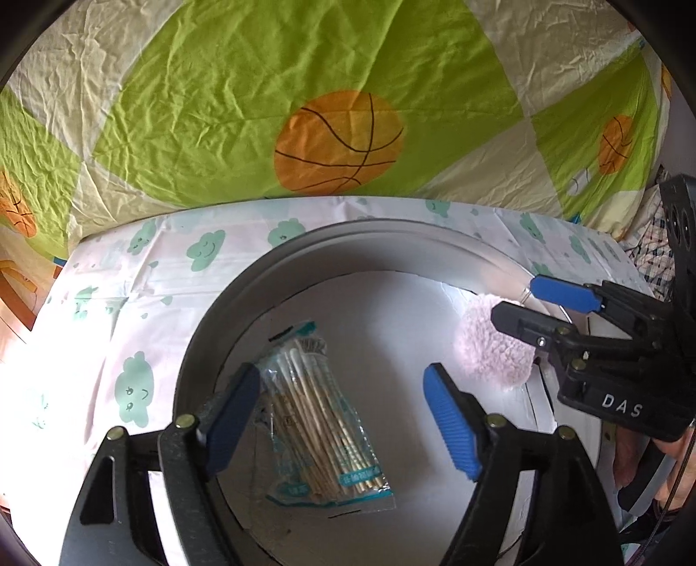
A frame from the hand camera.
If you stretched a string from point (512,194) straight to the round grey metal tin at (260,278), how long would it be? 42.3 centimeters
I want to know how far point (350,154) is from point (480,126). 17.4 centimeters
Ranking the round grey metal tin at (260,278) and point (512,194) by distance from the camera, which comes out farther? Point (512,194)
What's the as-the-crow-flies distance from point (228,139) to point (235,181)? 5.7 centimeters
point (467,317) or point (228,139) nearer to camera Point (467,317)
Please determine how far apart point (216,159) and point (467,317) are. 29.5 centimeters
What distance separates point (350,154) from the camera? 27.2 centimeters
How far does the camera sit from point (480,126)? 24.8 centimeters
